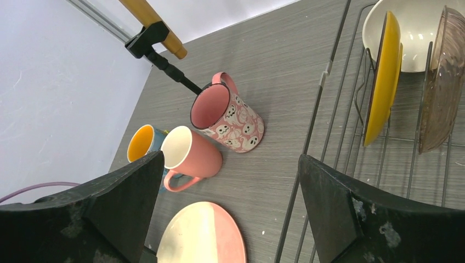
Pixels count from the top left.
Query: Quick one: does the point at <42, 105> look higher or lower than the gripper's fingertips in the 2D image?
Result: higher
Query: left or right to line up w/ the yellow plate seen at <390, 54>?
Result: right
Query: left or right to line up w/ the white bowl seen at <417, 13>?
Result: right
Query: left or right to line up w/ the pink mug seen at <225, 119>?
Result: left
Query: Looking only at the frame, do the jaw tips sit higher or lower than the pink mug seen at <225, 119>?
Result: lower
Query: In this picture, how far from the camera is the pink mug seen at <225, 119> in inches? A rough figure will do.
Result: 14
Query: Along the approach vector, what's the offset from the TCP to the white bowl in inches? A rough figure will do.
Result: 9
